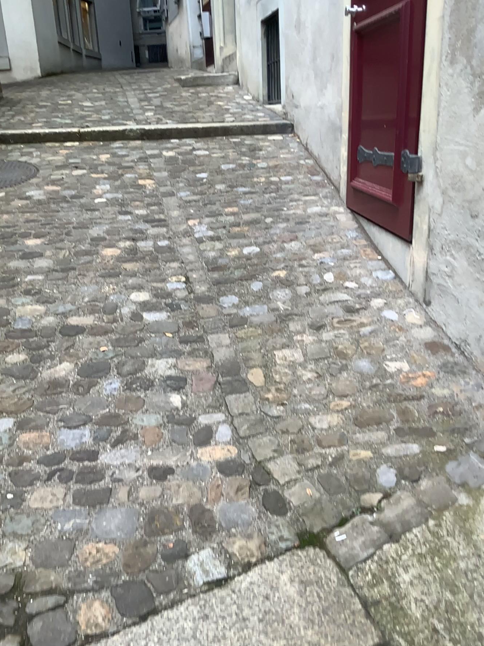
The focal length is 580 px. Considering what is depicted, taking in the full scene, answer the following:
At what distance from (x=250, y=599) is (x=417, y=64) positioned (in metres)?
1.93

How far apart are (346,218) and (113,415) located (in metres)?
1.82

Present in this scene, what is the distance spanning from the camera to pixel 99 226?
3078 mm

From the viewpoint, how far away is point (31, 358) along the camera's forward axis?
207 cm

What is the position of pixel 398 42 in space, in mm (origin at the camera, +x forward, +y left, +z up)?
(2313, -621, 1113)

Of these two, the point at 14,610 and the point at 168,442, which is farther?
the point at 168,442

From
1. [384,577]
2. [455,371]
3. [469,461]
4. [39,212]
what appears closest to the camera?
[384,577]

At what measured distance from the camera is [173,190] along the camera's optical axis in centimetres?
356

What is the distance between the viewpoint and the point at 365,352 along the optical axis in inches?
81.0

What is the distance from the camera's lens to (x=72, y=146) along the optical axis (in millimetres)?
4331

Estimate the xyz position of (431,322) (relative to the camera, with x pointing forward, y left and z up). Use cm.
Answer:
(219, -71, 0)

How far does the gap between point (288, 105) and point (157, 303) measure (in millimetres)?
2971

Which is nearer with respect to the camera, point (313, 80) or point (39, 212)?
point (39, 212)

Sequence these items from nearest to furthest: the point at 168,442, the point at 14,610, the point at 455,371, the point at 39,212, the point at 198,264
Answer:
the point at 14,610 < the point at 168,442 < the point at 455,371 < the point at 198,264 < the point at 39,212

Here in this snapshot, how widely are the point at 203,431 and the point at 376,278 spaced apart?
114cm

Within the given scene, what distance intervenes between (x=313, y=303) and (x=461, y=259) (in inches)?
24.2

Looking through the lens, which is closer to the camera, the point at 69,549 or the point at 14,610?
the point at 14,610

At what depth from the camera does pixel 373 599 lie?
1.30 metres

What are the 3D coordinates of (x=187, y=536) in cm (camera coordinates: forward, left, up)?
(145, 14, -53)

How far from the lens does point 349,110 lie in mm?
3090

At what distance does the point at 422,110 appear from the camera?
2.14m

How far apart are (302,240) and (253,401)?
123 centimetres

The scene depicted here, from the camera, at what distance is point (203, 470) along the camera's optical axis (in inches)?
64.8
